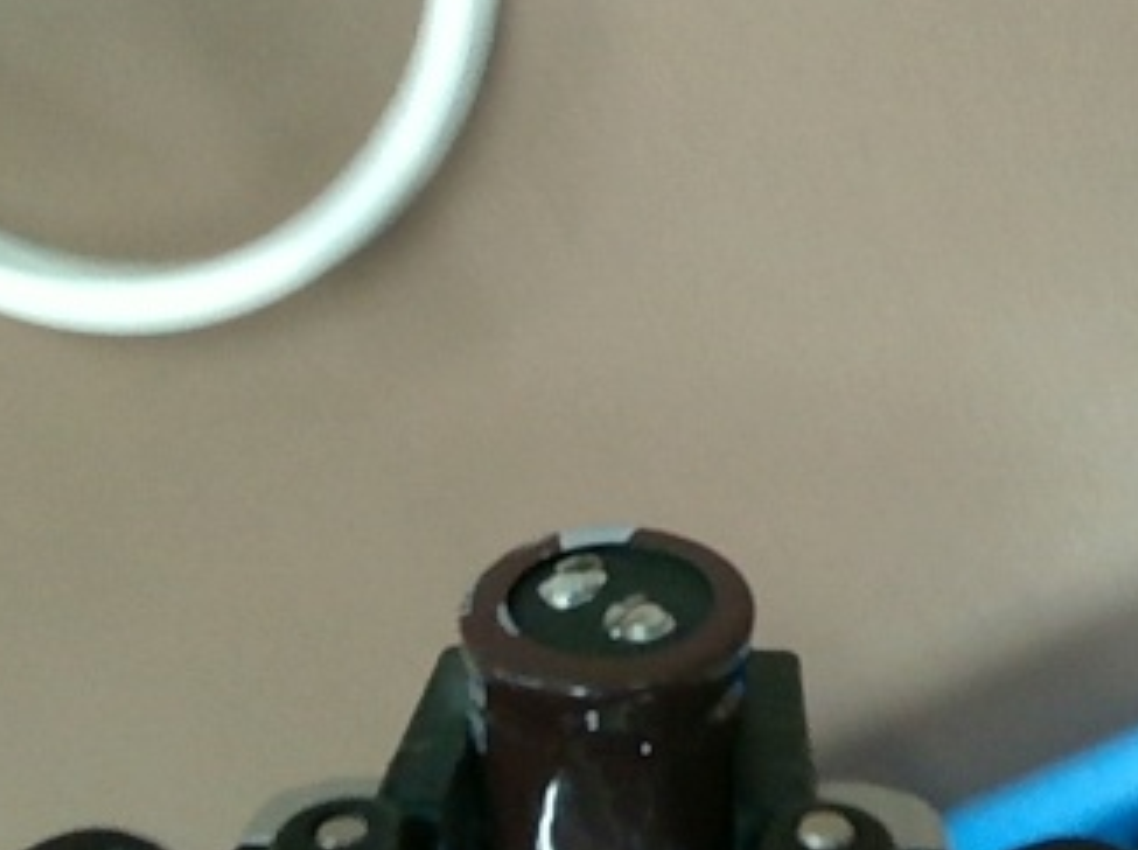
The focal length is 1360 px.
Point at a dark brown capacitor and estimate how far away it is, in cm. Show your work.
Location: (607, 641)
Opposite edges: (491, 808), (730, 808)
Apparent size = 730 - 491 = 239 px
Physical size ≈ 2.3 cm
Distance = focal length · physical size / apparent size = 1360 · 2.3 / 239 = 13.1 cm
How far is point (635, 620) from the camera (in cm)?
13.3
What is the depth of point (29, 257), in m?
0.303
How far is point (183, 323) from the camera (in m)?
0.293
